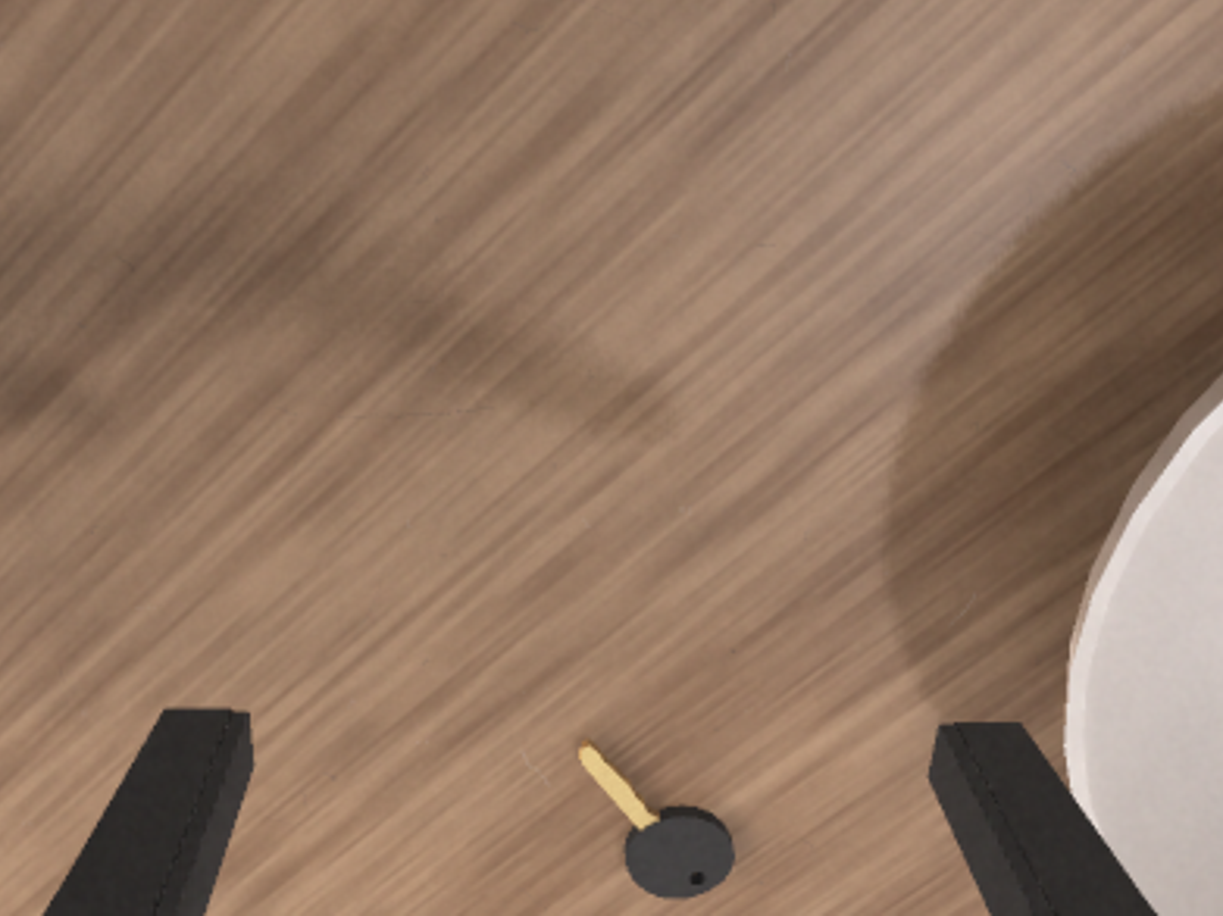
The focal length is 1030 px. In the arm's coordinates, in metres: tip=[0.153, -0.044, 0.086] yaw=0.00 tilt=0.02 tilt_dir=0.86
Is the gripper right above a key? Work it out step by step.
Key: pixel (664, 839)
Going straight down, the gripper lands at: (572, 486)
Error right in the picture ≈ 0.023 m
Error up in the picture ≈ -0.087 m
Picture right, in the arm's axes = (cos(yaw), sin(yaw)) = (cos(0.00), sin(0.00)) = (1.000, 0.000)
Picture up, in the arm's axes = (-sin(yaw), cos(yaw)) = (0.000, 1.000)
Move = error right · picture right + error up · picture up = 0.023 · (1.000, 0.000) + (-0.087) · (0.000, 1.000) = (0.023, -0.087) m
Goal = tip + move = (0.153, -0.044) + (0.023, -0.087) = (0.176, -0.131) m
Distance to move = √(0.023² + (-0.087)²) = 0.090 m
Lined up (within 0.02 m)? 0.090 ≥ 0.02, so no
